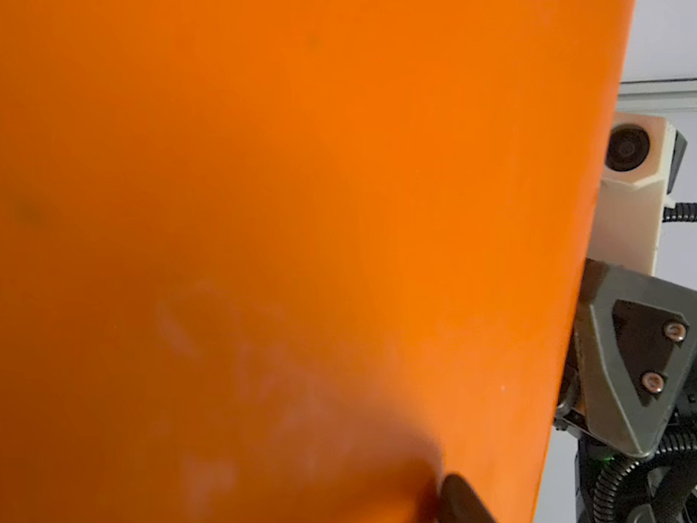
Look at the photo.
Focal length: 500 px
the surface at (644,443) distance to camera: 19.7 centimetres.
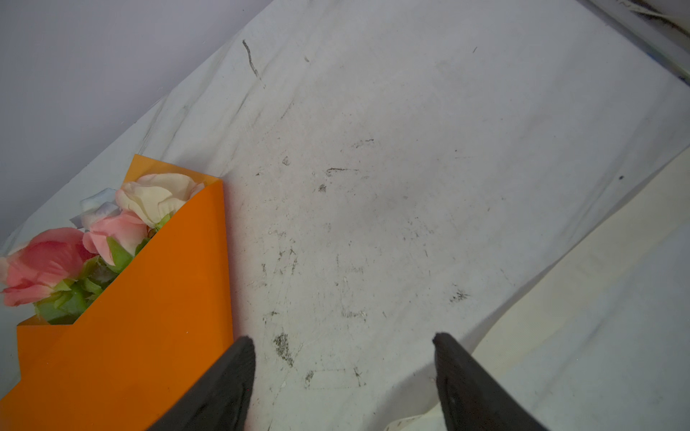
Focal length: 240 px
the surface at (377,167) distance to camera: 22.5 centimetres.
